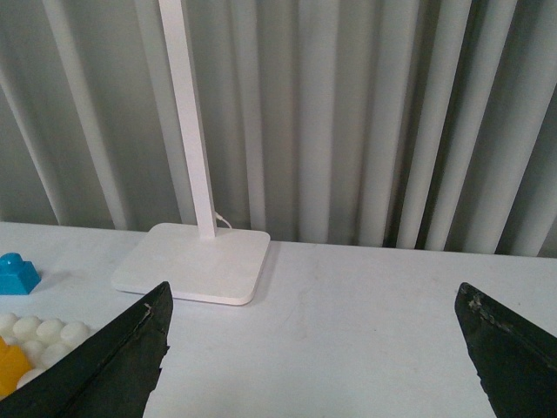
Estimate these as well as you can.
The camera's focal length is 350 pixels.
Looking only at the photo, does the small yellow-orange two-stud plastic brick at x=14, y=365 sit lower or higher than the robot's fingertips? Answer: lower
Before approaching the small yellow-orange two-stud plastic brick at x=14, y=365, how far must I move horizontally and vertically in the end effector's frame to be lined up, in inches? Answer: left 10 inches, down 9 inches
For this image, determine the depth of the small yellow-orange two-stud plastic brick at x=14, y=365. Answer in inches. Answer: ~13 inches
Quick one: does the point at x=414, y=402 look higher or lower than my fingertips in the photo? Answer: lower
